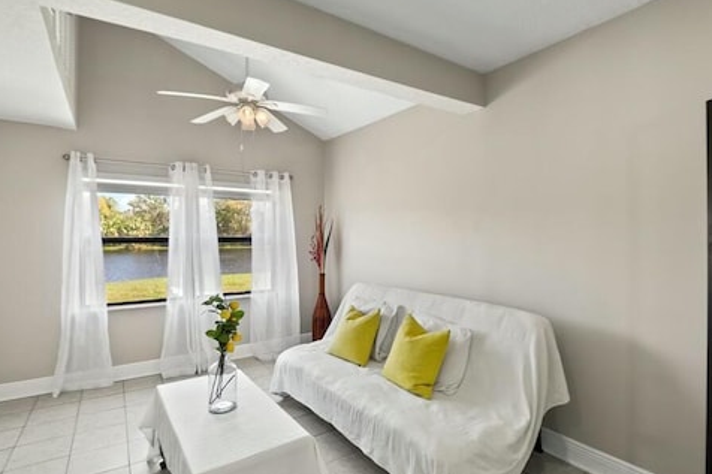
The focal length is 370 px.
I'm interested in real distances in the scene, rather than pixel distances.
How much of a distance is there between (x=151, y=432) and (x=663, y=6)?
3.71 m

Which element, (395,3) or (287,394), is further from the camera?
(287,394)

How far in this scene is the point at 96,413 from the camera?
9.39 ft

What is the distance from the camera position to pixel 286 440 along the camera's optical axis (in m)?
1.58

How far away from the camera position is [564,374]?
2.32m

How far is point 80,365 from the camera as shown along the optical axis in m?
3.31

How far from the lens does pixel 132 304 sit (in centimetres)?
369

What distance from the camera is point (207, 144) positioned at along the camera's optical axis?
159 inches

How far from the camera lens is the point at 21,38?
6.16ft

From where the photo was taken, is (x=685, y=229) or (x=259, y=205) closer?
(x=685, y=229)

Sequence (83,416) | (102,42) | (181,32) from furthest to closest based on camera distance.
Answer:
(102,42)
(83,416)
(181,32)

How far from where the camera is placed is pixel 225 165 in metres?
4.16

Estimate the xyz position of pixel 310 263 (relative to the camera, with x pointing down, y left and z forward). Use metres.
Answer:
(0.37, 0.61, 4.82)

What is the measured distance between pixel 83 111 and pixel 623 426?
191 inches

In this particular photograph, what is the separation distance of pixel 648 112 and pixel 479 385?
5.93 ft

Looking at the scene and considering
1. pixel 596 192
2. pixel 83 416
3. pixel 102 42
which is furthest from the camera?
pixel 102 42

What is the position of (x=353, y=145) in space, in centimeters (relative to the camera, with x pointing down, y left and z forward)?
(-106, 3, 438)

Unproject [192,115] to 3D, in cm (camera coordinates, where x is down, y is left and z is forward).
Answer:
(-128, 176, 397)

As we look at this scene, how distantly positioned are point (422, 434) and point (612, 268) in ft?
4.74

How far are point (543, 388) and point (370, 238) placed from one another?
7.74 feet

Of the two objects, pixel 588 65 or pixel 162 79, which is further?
pixel 162 79

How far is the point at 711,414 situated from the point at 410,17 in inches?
93.6

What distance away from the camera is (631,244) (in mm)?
2076
